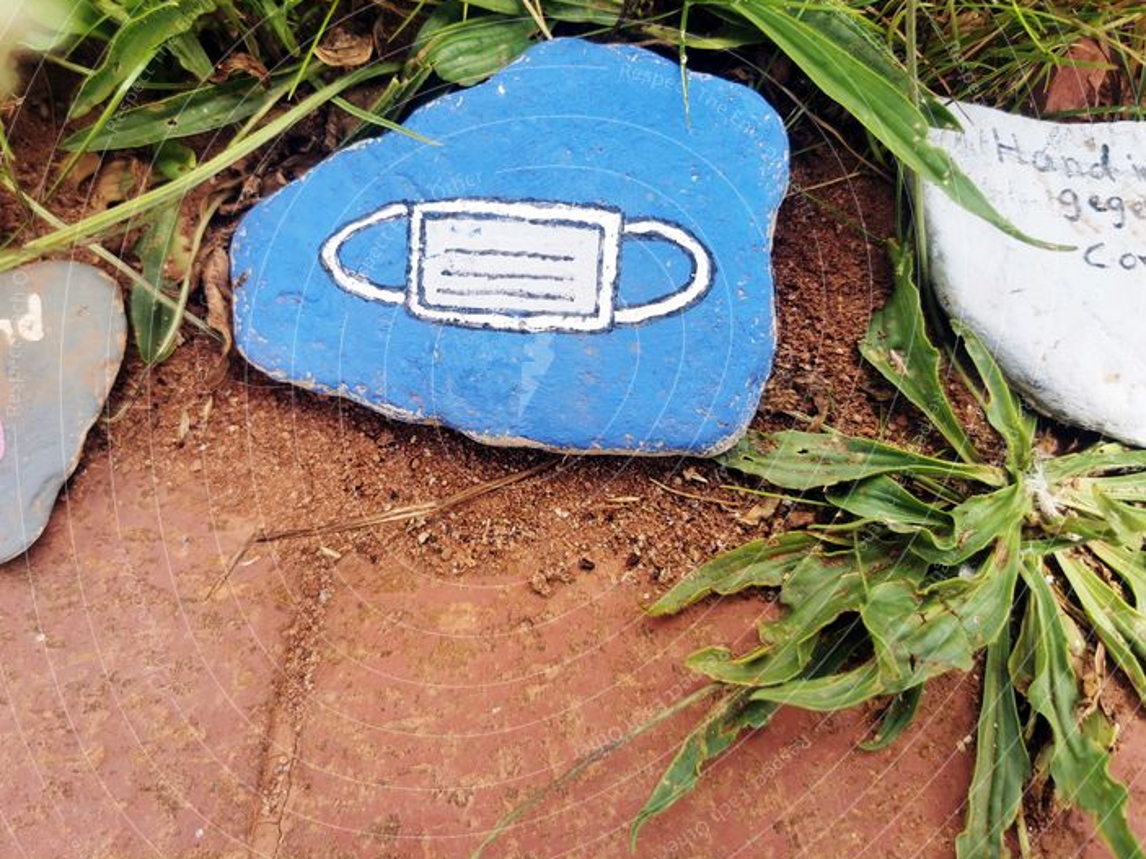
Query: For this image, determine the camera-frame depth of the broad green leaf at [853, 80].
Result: 0.241 m.
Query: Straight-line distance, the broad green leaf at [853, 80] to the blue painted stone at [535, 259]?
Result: 0.067 m.
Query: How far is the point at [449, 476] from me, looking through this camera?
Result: 0.256 m.
